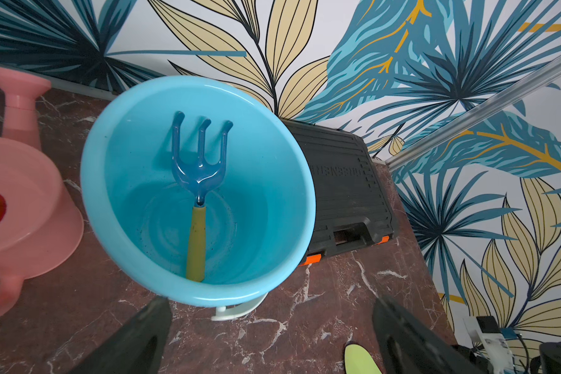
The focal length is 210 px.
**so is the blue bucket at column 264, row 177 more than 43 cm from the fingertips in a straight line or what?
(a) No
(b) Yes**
a

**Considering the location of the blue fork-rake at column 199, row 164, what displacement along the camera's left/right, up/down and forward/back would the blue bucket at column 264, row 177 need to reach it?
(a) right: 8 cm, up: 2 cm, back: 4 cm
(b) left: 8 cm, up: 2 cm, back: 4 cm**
b

